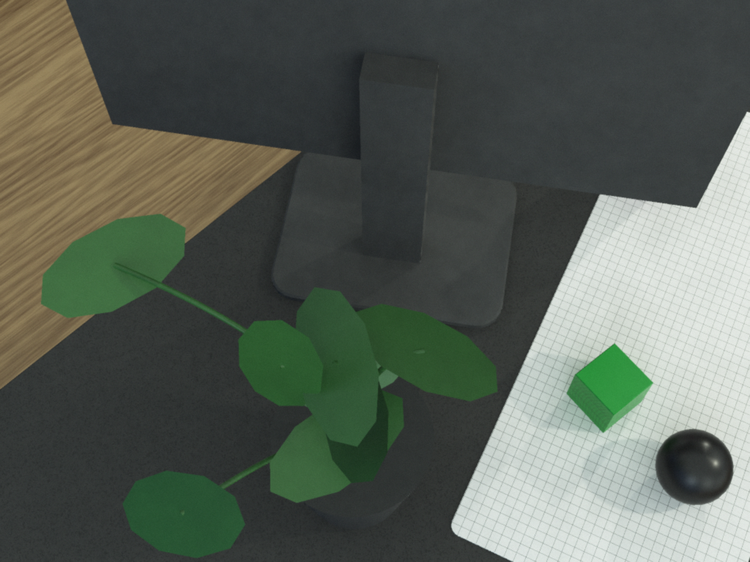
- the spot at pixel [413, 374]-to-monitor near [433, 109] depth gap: 5 inches.
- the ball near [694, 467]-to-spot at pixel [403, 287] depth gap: 5 inches.
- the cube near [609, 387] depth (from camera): 36 inches.
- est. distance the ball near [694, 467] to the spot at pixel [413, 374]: 12 inches.
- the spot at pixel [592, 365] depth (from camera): 36 inches.
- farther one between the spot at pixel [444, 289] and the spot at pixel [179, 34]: The spot at pixel [444, 289].
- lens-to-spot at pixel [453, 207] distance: 41 inches.
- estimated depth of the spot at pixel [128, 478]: 37 inches.
